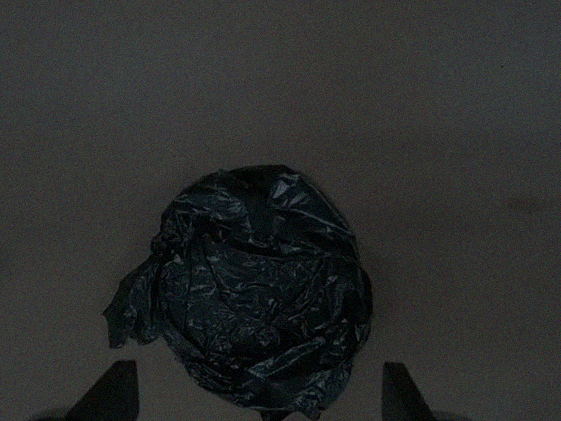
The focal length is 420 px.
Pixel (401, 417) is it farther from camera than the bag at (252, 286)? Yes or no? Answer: No.
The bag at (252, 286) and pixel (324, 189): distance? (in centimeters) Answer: 18.0
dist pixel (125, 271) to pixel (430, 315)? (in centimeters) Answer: 47.0
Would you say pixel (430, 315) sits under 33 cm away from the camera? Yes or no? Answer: No.
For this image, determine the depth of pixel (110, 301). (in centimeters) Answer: 63.5
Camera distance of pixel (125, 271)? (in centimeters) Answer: 62.2
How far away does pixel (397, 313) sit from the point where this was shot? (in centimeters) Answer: 63.2
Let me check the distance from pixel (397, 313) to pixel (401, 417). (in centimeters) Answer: 55.2
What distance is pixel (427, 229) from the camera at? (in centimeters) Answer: 59.8
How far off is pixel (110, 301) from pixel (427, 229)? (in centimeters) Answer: 49.2
